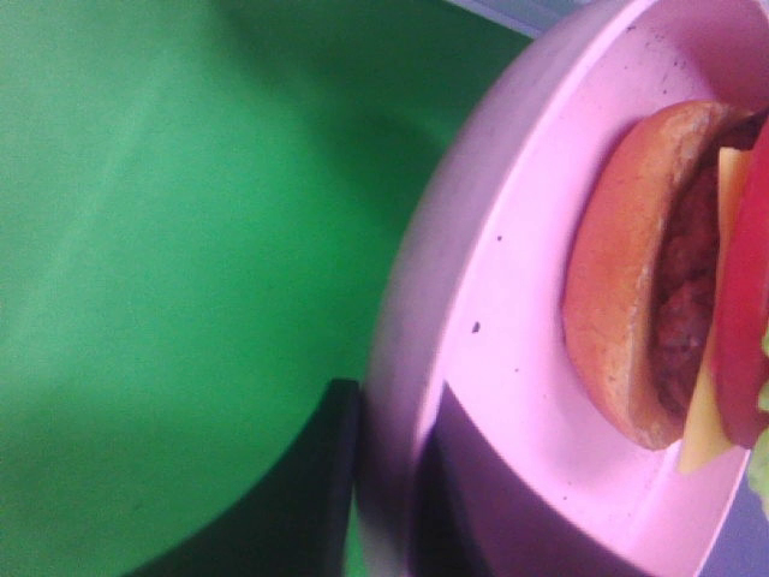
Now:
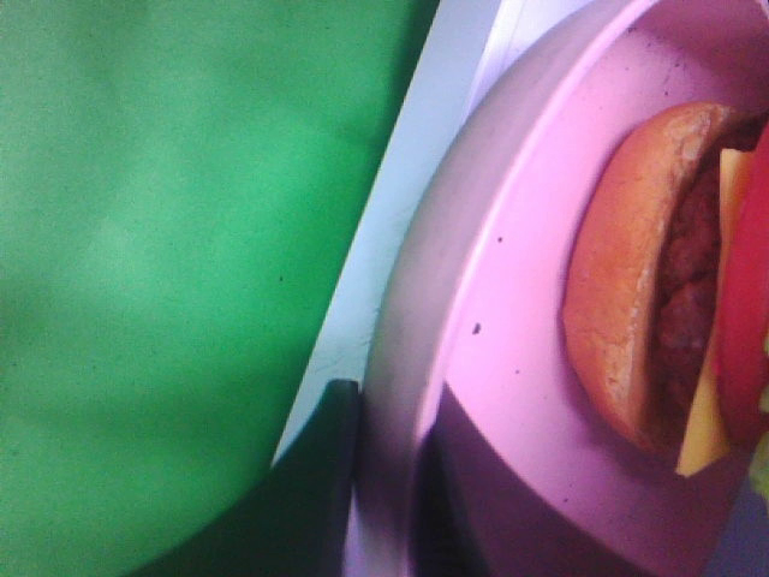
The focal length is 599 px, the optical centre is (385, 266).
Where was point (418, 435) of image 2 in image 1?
moved
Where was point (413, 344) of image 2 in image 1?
moved
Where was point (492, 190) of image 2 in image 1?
moved
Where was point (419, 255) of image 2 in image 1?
moved
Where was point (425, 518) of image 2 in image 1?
on the gripper
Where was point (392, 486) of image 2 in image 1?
on the gripper
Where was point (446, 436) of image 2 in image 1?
on the gripper
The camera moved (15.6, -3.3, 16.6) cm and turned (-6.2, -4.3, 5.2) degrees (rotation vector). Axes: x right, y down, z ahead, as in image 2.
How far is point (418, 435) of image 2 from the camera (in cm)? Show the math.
In image 1: it moved, so can't triangulate
Estimated depth ~ 9.4 cm
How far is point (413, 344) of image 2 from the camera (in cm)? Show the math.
In image 1: it moved, so can't triangulate
Estimated depth ~ 9.9 cm
